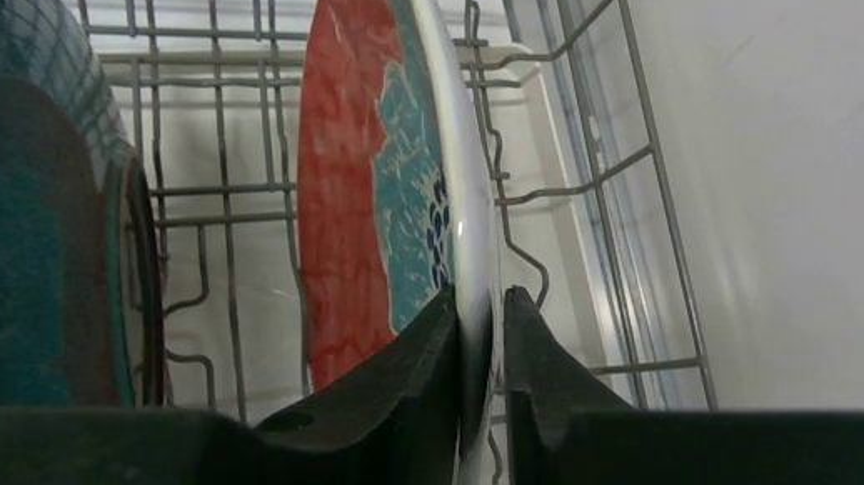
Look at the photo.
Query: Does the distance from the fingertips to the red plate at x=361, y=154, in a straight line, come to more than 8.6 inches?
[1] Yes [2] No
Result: 2
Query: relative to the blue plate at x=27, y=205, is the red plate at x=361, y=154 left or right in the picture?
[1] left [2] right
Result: 2
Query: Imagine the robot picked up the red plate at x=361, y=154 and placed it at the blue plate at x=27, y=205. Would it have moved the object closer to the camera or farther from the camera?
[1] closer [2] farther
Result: 1
